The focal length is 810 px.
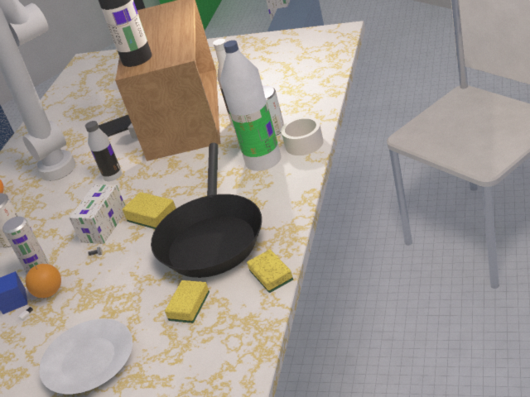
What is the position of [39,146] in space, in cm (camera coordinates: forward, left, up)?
(200.2, 55.9, 12.8)

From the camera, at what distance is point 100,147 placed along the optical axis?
6.372 feet

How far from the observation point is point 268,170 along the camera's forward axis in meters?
1.879

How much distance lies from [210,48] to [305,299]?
3.146 feet

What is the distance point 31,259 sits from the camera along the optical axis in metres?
1.734

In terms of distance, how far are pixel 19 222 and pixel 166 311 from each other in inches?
15.83

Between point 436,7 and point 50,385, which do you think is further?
point 436,7

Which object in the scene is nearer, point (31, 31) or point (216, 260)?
point (216, 260)

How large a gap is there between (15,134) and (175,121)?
602 millimetres

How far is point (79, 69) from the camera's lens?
2.562 m

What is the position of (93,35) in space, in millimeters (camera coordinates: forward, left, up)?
(4923, 1046, 990)

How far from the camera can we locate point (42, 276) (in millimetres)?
1659

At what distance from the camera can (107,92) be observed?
2.393 m

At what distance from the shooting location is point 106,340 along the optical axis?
154.9 cm

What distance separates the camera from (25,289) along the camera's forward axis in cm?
173.2

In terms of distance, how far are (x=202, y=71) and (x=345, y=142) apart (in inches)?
54.14

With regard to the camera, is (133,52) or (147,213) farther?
(133,52)
